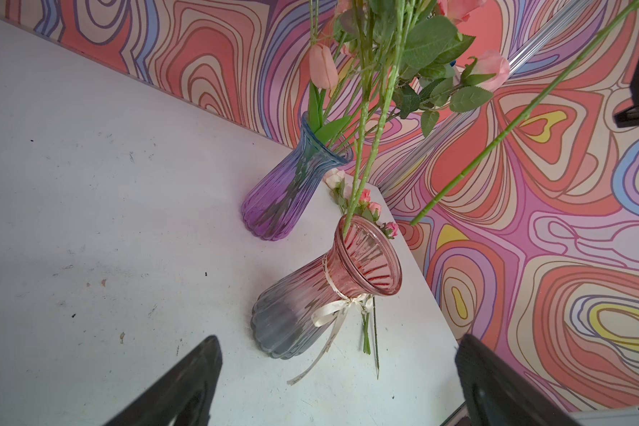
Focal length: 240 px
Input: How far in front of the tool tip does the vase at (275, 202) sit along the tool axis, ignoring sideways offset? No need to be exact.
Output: About 32 cm along the axis.
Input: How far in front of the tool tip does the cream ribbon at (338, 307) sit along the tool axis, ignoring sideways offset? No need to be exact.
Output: About 14 cm along the axis.
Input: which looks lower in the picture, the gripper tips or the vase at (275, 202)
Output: The gripper tips are lower in the picture.
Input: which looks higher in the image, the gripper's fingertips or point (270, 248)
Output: Point (270, 248) is higher in the image.
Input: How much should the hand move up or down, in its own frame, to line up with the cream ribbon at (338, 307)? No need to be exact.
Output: Move the gripper 13 cm down.
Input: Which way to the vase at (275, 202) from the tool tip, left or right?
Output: It's left for the vase at (275, 202).
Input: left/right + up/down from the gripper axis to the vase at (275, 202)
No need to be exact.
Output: It's 10 cm left and 8 cm down in the gripper's frame.
